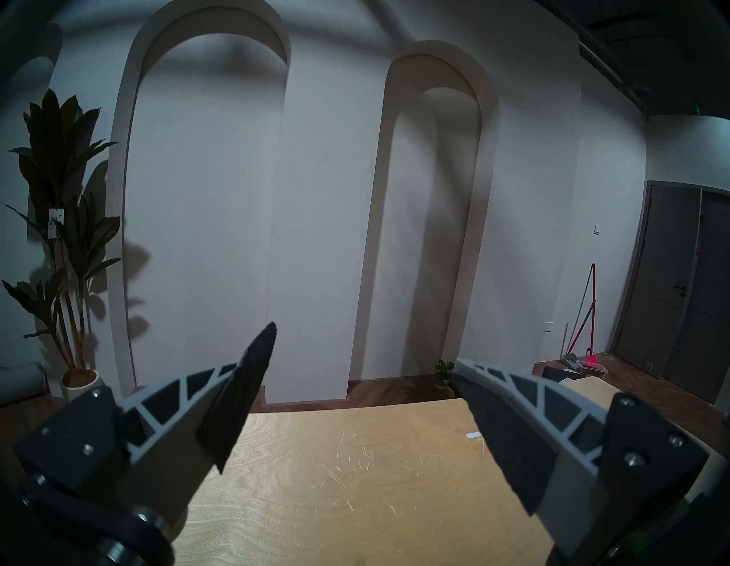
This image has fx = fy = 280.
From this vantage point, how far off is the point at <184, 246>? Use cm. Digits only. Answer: 141
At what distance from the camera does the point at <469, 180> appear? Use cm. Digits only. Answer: 186
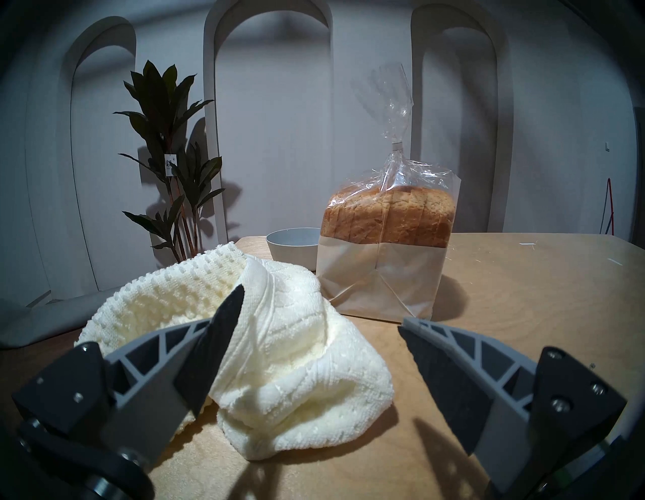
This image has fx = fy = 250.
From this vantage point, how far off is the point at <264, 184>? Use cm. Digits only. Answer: 174
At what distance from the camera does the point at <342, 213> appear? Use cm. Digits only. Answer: 23
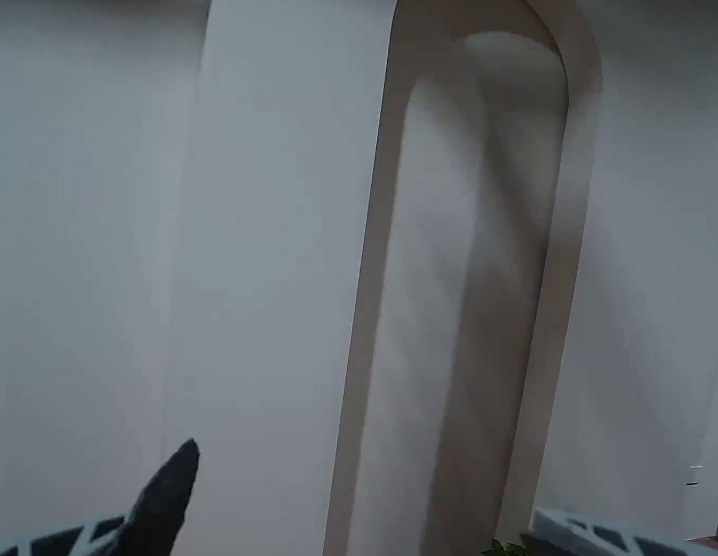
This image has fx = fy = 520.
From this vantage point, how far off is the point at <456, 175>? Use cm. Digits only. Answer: 183
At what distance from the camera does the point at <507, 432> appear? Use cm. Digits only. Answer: 195
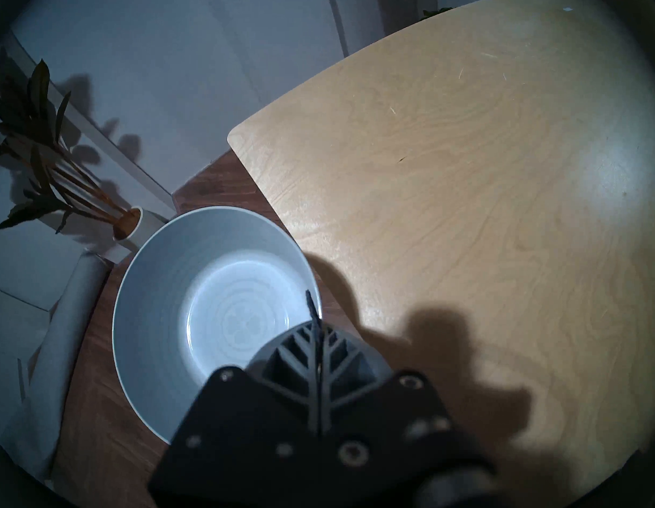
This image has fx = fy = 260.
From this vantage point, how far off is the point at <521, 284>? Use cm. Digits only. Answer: 16
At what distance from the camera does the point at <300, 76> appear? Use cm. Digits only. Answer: 131
